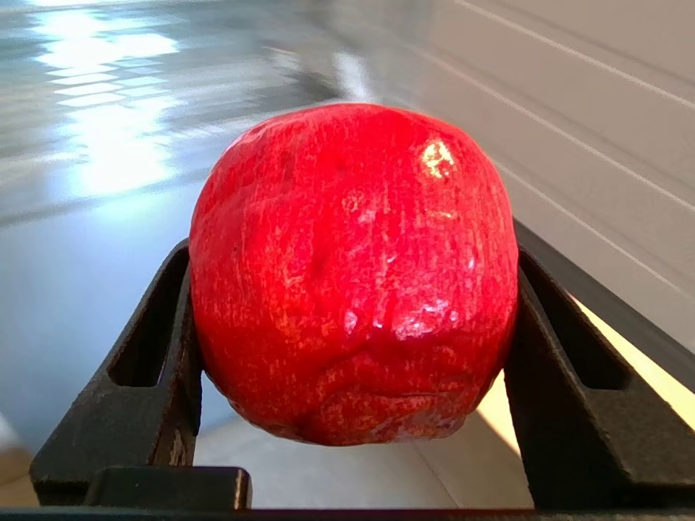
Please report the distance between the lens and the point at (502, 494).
around 104.0 centimetres
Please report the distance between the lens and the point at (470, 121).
around 42.1 centimetres
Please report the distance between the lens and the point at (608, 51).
around 31.4 centimetres
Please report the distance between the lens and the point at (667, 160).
around 30.9 centimetres
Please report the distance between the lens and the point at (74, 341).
around 66.6 centimetres
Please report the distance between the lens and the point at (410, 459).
around 106.8 centimetres
